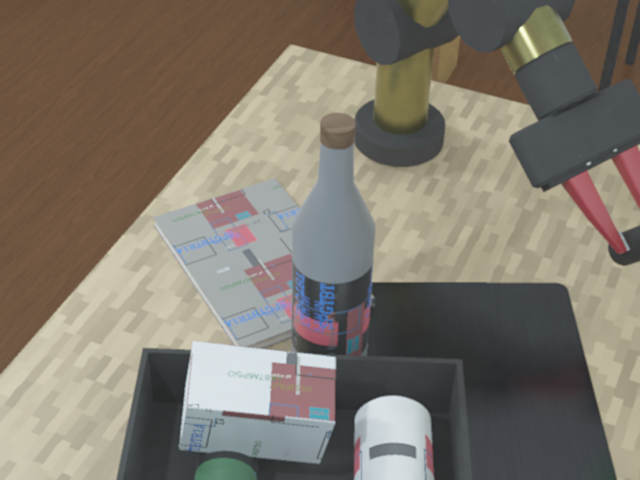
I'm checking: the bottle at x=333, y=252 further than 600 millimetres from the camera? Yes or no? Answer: Yes.
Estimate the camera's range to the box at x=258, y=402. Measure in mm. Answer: Somewhere near 952 millimetres.
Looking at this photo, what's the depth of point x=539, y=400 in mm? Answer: The camera is 1120 millimetres from point x=539, y=400.
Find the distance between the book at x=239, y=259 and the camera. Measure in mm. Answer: Estimated at 1246 millimetres.
